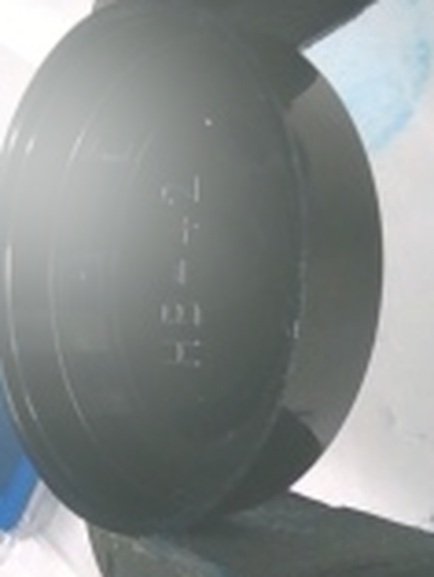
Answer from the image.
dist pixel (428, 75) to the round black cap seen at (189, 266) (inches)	4.2
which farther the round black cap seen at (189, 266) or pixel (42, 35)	pixel (42, 35)
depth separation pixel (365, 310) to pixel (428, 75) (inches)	4.3
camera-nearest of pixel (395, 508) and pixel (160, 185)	pixel (160, 185)
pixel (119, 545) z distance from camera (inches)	3.2
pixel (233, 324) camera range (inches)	3.3
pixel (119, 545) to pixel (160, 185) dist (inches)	1.5
